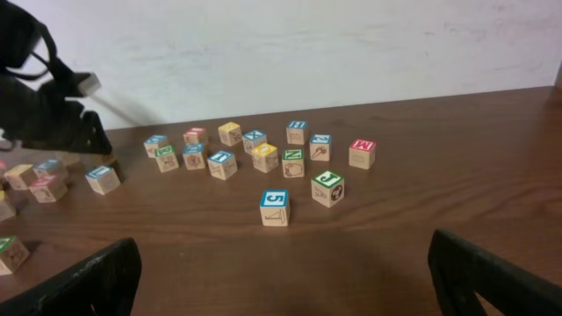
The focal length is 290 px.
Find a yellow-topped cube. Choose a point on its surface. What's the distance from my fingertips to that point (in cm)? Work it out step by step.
Where the fingertips would meet: at (277, 261), depth: about 9.5 cm
Yellow-topped cube: at (229, 131), depth: about 49.8 cm
Forward = object depth - fingertip depth = 49.8 - 9.5 = 40.3 cm
Right of the fingertips: about -8.4 cm
Down from the fingertips: about -7.9 cm
Total distance = sqrt(forward^2 + right^2 + down^2) = sqrt(40.3^2 + (-8.4)^2 + (-7.9)^2) = 41.9 cm
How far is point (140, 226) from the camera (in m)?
0.358
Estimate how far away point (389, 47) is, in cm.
55.1
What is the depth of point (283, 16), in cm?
52.2
